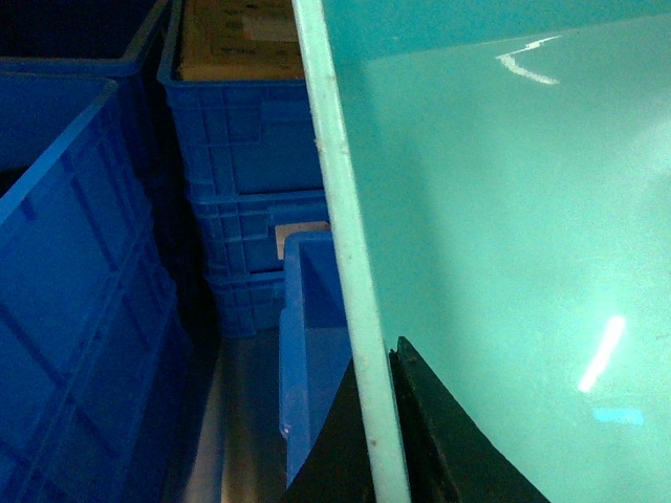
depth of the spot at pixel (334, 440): 6.8 cm
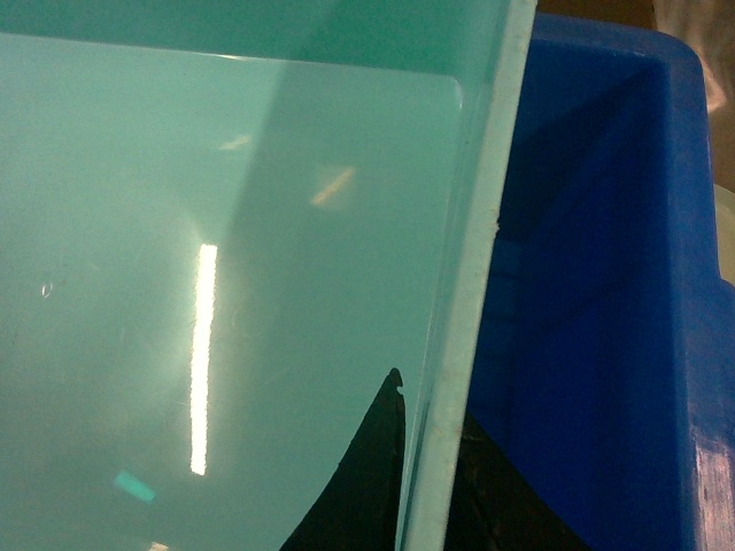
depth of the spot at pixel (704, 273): 15.0 cm
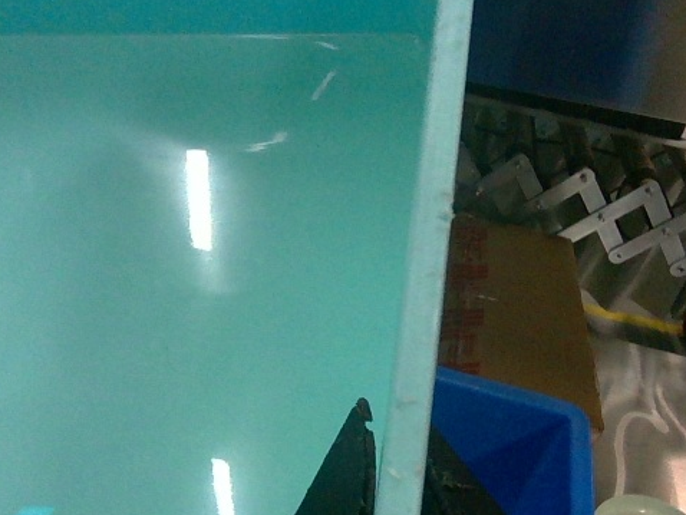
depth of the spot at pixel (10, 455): 15.9 cm
